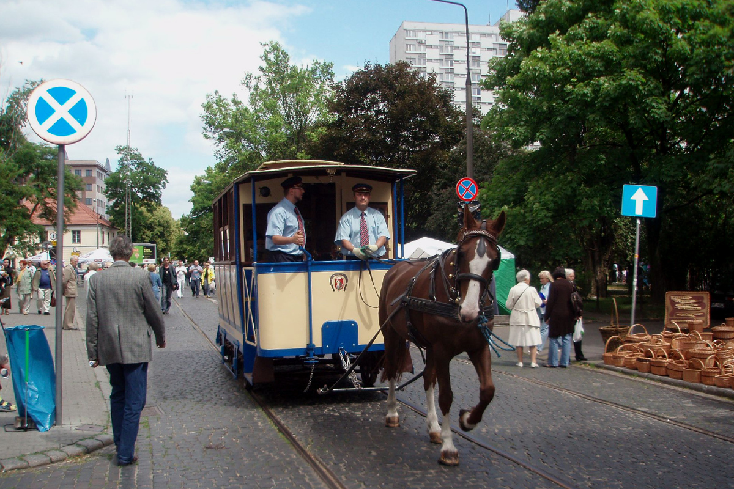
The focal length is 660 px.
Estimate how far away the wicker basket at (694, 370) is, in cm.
957.0
